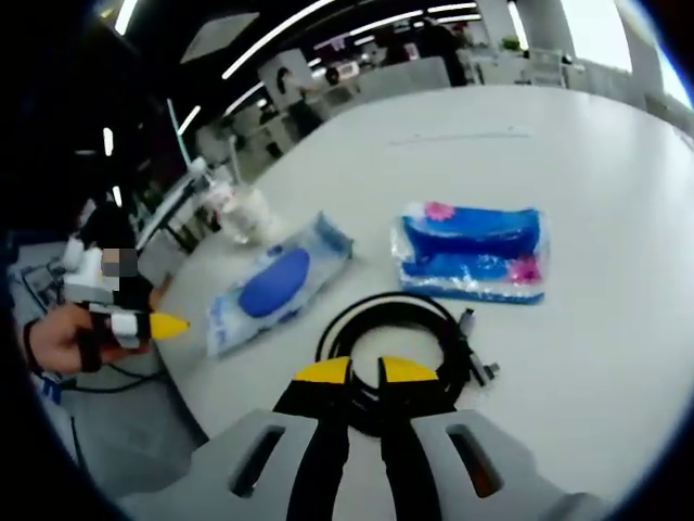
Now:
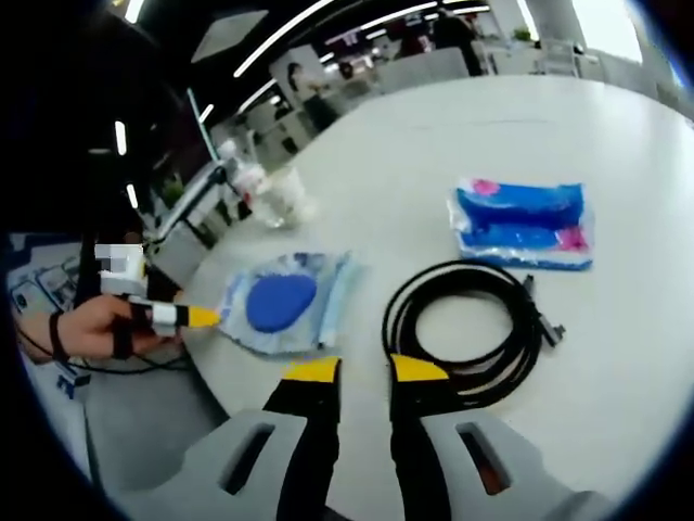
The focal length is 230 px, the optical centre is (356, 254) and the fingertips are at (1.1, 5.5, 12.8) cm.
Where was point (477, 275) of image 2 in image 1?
[411, 308]
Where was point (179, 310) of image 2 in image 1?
[139, 320]
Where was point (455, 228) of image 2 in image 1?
[397, 257]
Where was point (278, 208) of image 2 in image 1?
[242, 227]
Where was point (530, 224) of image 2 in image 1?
[479, 253]
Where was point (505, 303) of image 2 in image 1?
[438, 337]
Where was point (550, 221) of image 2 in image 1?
[501, 251]
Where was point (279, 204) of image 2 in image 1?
[243, 223]
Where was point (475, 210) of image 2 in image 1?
[420, 238]
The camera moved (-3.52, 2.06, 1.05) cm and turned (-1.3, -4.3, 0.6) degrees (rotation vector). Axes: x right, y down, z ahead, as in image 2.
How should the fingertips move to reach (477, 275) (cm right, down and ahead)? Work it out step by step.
In image 1: (411, 308)
Lens distortion: too large to triangulate
Depth ~ 15.1 cm
Right of the camera ~ 8.8 cm
Down from the camera ~ 1.5 cm
From the fingertips = (right, down, depth) - fingertips = (8.8, 1.5, 15.1) - (1.1, 5.5, 12.8) = (7.7, -4.0, 2.3) cm
Is that point where the fingertips would close? no
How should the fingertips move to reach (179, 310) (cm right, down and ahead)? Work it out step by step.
In image 1: (139, 320)
Lens distortion: too large to triangulate
Depth ~ 21.5 cm
Right of the camera ~ -21.8 cm
Down from the camera ~ 6.9 cm
From the fingertips = (right, down, depth) - fingertips = (-21.8, 6.9, 21.5) - (1.1, 5.5, 12.8) = (-22.9, 1.4, 8.7) cm
Is that point where the fingertips would close? no
